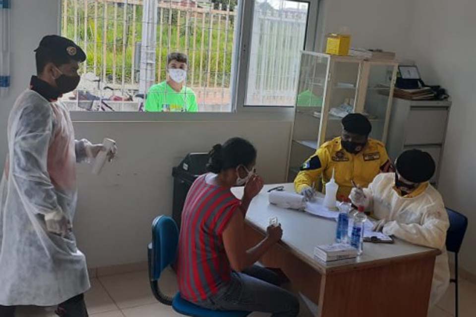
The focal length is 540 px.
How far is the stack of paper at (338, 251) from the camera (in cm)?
221.7
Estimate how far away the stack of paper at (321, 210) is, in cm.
282.6
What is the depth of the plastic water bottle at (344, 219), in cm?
240.8
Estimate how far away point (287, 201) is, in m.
2.83
